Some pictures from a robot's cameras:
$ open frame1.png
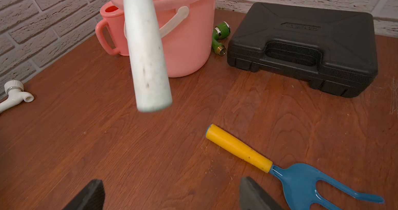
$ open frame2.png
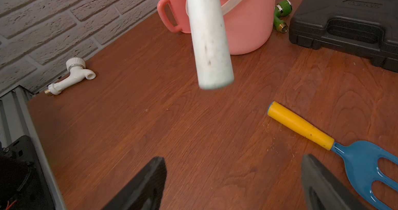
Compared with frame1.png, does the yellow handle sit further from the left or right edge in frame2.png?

left

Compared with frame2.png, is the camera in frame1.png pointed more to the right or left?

right

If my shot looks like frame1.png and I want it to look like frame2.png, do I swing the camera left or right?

left

